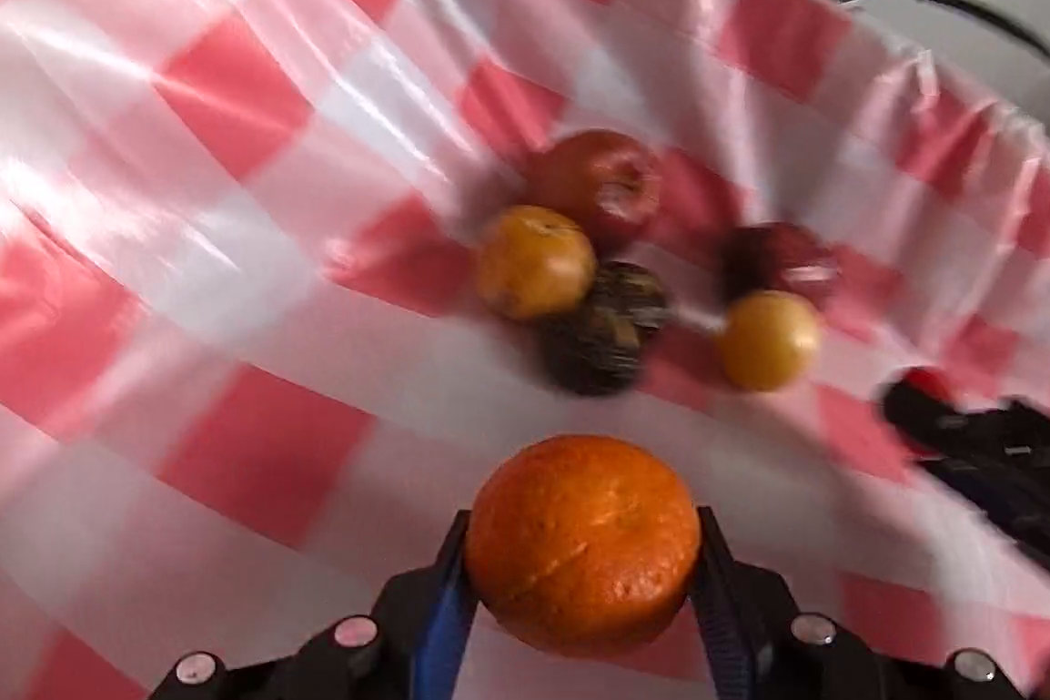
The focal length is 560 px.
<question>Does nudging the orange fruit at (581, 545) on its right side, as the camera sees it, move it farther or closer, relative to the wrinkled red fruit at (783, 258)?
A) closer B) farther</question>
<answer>B</answer>
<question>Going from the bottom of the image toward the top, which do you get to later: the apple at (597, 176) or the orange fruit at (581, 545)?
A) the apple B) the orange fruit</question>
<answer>A</answer>
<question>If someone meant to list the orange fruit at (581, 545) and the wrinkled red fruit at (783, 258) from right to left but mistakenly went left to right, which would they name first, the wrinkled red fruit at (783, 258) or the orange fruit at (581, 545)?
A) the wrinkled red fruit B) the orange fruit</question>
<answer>B</answer>
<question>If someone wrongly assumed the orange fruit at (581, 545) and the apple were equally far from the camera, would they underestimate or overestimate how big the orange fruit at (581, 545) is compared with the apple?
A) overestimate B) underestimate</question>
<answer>A</answer>
